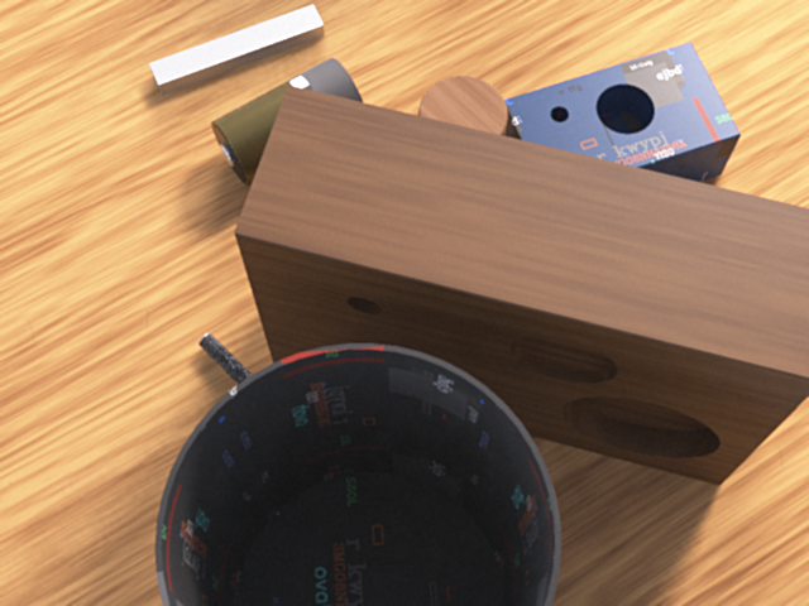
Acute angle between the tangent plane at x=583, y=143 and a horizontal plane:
0°
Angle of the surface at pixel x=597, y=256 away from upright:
90°
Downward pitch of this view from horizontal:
67°
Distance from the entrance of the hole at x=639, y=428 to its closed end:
9 mm
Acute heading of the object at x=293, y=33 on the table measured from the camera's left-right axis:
24°
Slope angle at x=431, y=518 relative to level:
0°
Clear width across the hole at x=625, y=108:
20 mm
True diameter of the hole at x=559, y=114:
7 mm
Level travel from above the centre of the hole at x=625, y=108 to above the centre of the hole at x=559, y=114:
23 mm
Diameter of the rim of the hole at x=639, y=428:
48 mm
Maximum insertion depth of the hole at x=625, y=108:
17 mm
